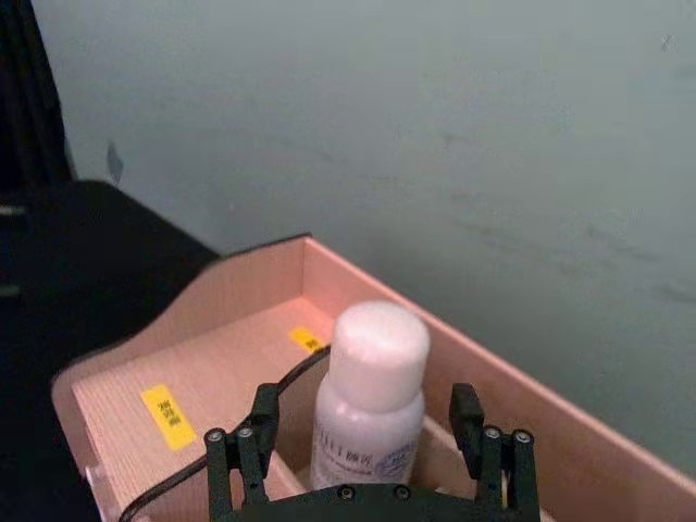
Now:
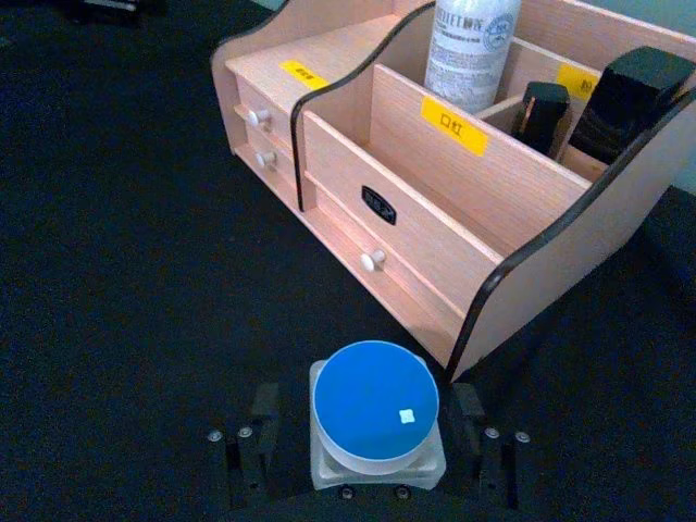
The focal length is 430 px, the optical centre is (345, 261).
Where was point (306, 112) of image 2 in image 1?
[140, 519]
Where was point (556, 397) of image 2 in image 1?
out of view
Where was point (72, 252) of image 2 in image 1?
out of view
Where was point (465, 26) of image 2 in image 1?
[350, 458]
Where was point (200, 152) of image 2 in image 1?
[39, 471]
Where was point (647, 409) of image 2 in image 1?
out of view
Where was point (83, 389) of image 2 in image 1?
out of view
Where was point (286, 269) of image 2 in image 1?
out of view
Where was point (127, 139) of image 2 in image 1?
out of view
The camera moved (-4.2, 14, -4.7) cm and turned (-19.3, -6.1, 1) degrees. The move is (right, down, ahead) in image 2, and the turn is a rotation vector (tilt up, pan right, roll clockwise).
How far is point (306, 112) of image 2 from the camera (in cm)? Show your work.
Match in image 1: (140, 519)
Lens distortion: small
With the camera's turn undone = (140, 519) rotated by (19.3, 6.1, -1) degrees = (218, 346)
Shift in y = 346 - 112 = 234 px
Pixels from centre = 346 - 261 = 85 px
Depth = (focal length × move down - pixels from centre × move ahead) / shift = (430 × 14 - 85 × (-4.7)) / 234 = (6020 - (-399.5)) / 234 = 6419.5 / 234 = 27.4 cm
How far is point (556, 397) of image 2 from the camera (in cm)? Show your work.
Match in image 1: out of view, so can't triangulate
Depth by eye ≈ 23.9 cm
